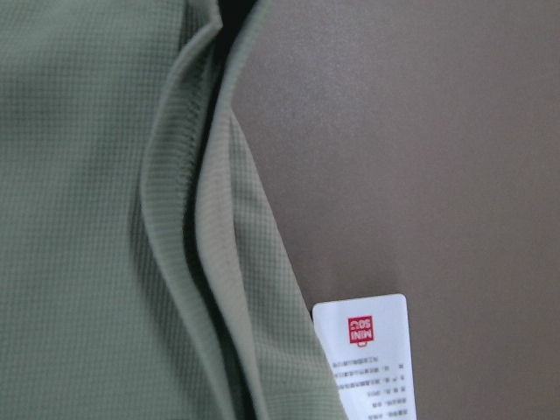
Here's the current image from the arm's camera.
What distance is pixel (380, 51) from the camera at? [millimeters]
~179mm
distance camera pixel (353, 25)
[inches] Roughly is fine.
~7in
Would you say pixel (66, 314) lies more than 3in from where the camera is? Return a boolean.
true
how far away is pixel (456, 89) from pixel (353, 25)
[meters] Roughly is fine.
~0.06m
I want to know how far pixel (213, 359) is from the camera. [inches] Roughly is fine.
~6in
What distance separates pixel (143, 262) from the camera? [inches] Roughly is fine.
~6in
